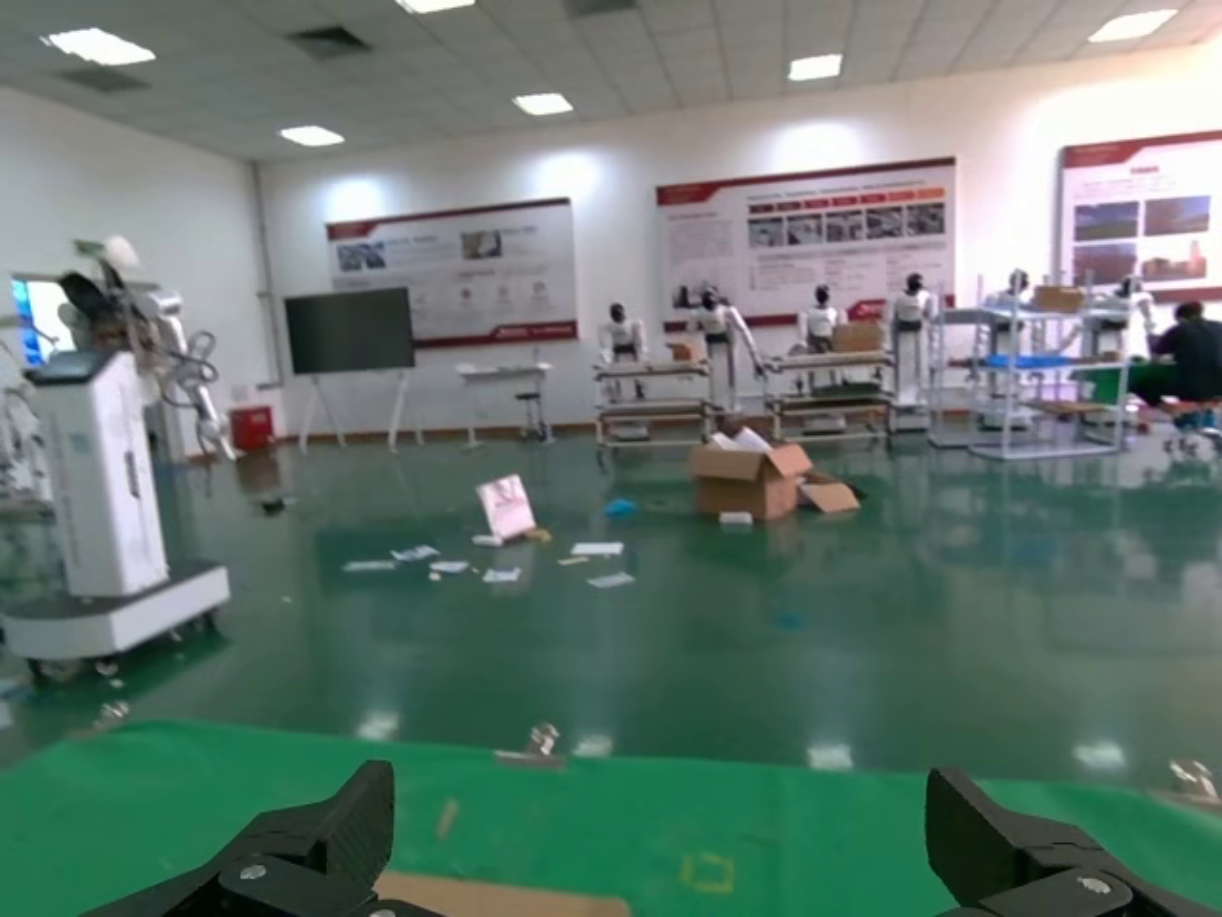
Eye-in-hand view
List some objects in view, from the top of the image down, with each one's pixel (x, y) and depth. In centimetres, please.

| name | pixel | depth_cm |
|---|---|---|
| wall poster board | [1129, 207] | 650.2 |
| wall poster board | [764, 241] | 734.7 |
| wall poster board | [505, 274] | 776.0 |
| black television screen | [363, 329] | 780.9 |
| brown cardboard piece | [858, 337] | 653.1 |
| brown cardboard piece | [762, 486] | 419.5 |
| white wheeled robot | [123, 593] | 275.6 |

